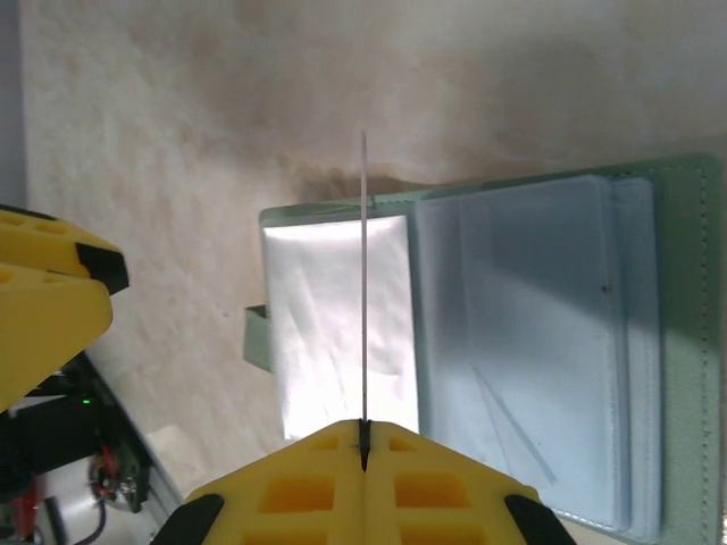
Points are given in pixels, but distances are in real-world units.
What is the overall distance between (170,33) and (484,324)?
25.2 centimetres

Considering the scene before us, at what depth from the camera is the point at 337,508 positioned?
0.198ft

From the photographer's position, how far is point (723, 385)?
109 millimetres

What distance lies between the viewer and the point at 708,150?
0.343 ft

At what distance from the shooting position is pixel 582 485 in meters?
0.13

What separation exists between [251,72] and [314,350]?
0.14 meters

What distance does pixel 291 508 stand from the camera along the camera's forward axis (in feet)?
0.23

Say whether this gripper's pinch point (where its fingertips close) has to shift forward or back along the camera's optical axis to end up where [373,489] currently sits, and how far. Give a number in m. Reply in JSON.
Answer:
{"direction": "back", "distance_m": 0.029}

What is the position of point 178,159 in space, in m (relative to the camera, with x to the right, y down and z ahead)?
(-0.115, -0.073, 0.276)

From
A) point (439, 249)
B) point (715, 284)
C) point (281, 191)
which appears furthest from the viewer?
point (281, 191)

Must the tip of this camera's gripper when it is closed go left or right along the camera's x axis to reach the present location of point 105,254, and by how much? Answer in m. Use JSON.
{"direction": "left", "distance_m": 0.094}

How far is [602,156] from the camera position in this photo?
0.393 ft

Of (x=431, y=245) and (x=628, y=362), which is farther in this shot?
(x=431, y=245)

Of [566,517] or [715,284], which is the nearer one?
[715,284]

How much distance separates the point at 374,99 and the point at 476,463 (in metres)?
0.14

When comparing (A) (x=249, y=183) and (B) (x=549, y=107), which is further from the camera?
(A) (x=249, y=183)

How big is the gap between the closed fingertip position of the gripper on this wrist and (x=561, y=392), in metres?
0.07

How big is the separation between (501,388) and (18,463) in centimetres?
42.0

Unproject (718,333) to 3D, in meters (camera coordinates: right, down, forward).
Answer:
(0.087, 0.014, 0.108)

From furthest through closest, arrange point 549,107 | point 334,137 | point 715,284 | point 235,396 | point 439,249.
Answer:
point 235,396 → point 334,137 → point 439,249 → point 549,107 → point 715,284

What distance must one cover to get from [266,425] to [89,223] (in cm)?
28.3

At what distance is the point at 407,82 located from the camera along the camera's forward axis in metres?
0.16

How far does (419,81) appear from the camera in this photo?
15.4 centimetres

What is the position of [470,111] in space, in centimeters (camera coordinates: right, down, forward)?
(3.4, -5.3, 14.3)

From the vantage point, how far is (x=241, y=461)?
0.27 meters

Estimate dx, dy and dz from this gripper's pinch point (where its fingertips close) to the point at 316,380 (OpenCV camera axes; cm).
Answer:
(-2.0, 0.7, 8.9)

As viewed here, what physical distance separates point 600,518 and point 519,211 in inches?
3.52
